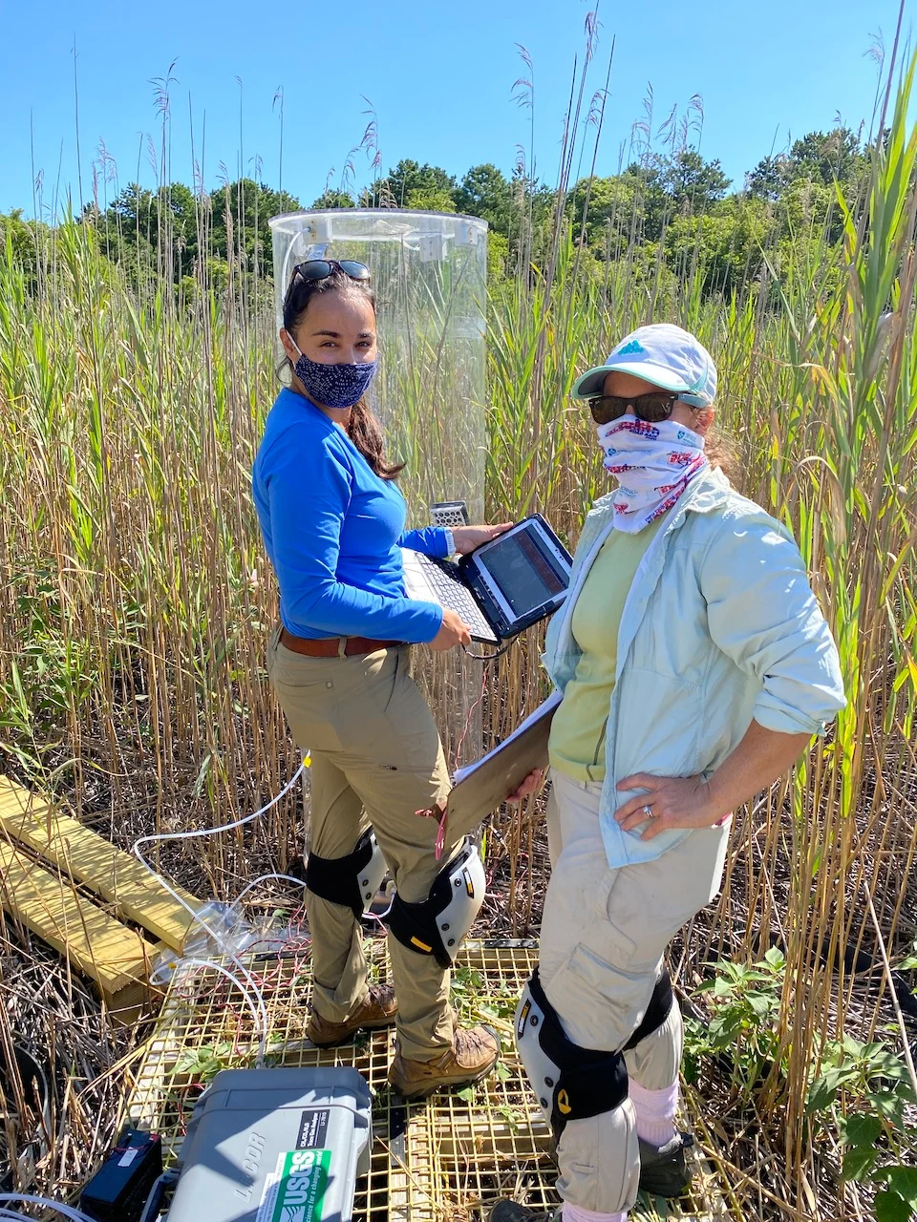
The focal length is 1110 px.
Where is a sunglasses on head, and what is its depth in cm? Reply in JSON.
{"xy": [634, 404], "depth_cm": 170.9}
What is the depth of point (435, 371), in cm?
246.7
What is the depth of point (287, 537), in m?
1.94
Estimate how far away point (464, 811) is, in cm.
190.6
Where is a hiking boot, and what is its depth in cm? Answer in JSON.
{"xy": [448, 1064], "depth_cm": 218.1}
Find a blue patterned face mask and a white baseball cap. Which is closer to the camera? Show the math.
Blue patterned face mask: at (335, 380), depth ≈ 200.3 cm
White baseball cap: at (658, 365), depth ≈ 166.8 cm
Comparison: 166.8 < 200.3
Closer to the camera: white baseball cap
